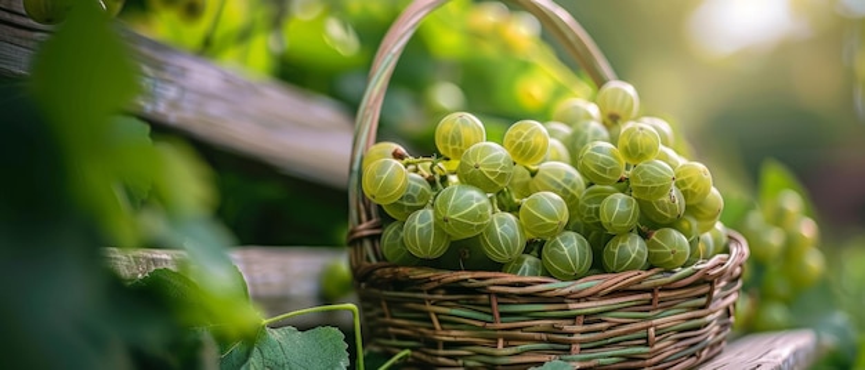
Q: length the cluster of gooseberries at column 549, row 193 please
(Unit: meters) Reply in plain English.
A: Along its longest axis, the cluster of gooseberries at column 549, row 193 measures 0.135 m.
Q: Tell me the distance from the viewpoint to the cluster of gooseberries at column 549, row 193. (Unit: meters) Reply in plain English.
A: Judging by eye, the cluster of gooseberries at column 549, row 193 is 0.443 m from the camera.
